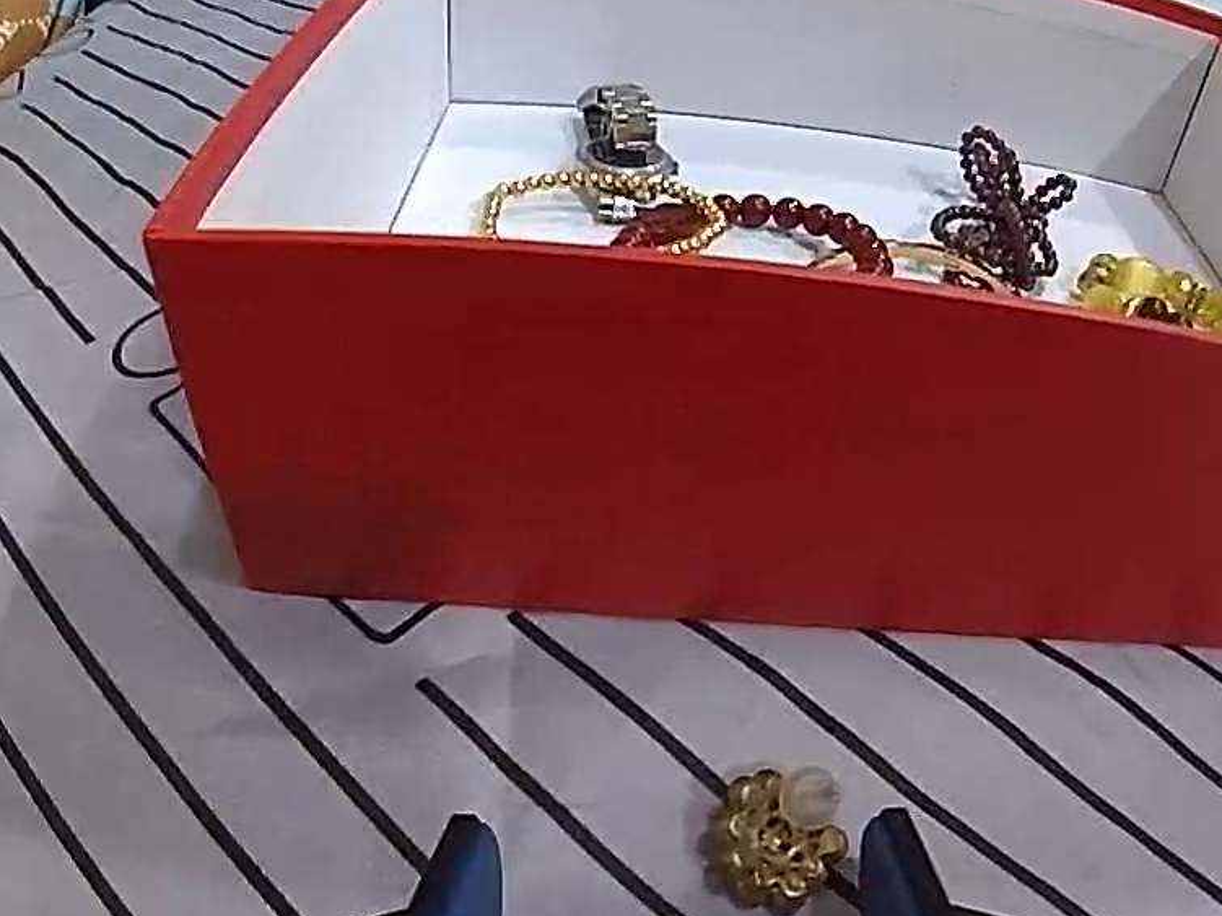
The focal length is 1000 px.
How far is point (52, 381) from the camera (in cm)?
17.4
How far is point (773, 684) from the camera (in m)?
0.149
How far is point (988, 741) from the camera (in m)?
0.146
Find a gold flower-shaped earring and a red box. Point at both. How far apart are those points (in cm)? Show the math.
Gold flower-shaped earring: pixel (770, 841), depth ~ 12.8 cm
Red box: pixel (544, 415), depth ~ 12.0 cm
Difference in the image plane ~ 6.1 cm
Depth difference = 12.8 - 12.0 = 0.8 cm
Distance = sqrt(difference in the image plane**2 + depth difference**2) = sqrt(6.1**2 + 0.8**2) = 6.2 cm
